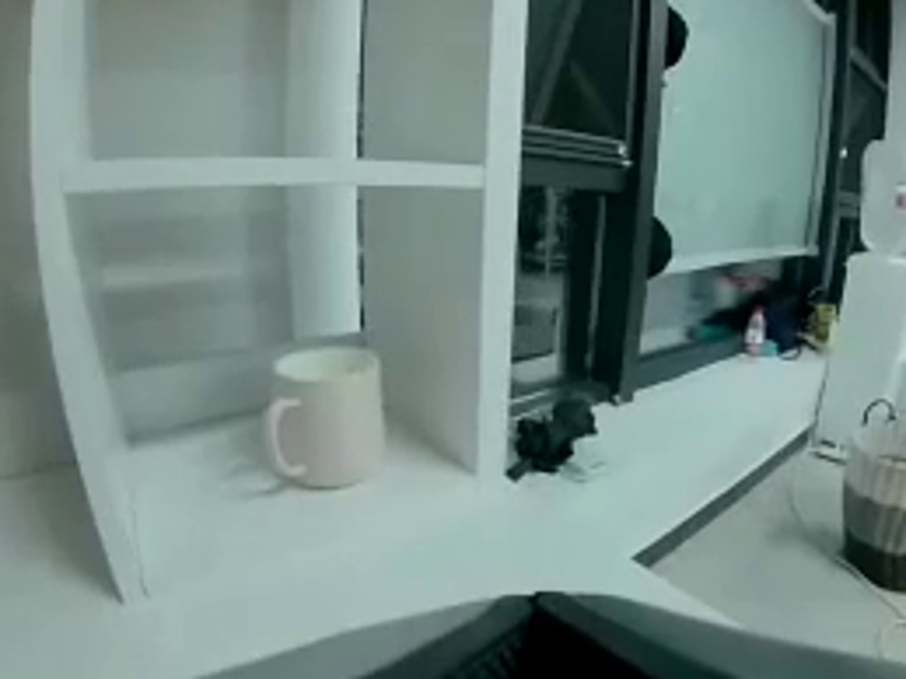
[INFO] the cup grip opening: 0.087 meters.
